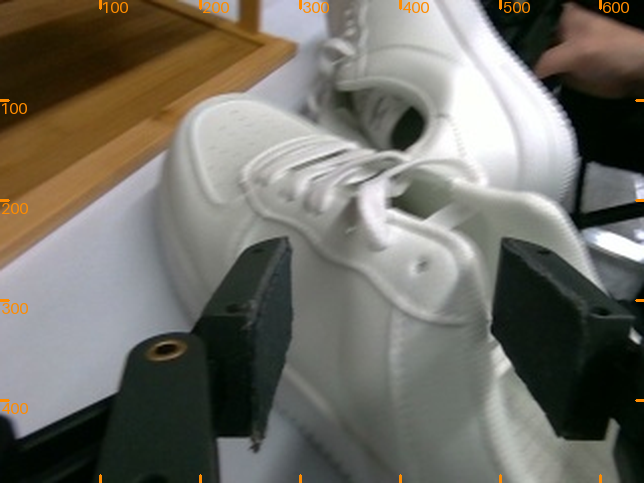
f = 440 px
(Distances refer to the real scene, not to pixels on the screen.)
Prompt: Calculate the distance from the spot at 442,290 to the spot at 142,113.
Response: 10.1in.

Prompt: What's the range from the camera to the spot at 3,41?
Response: 12.9in.

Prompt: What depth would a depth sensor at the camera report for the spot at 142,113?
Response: 11.7in.

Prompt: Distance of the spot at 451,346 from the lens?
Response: 4.3in.

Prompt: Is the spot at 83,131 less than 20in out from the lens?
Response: Yes.

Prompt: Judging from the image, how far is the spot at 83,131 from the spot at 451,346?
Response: 10.3in.

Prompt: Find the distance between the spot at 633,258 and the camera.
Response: 52.1in.

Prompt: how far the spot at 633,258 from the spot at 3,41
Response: 62.7in.

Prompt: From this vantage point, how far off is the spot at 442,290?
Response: 4.5in.

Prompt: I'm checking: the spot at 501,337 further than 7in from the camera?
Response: No.

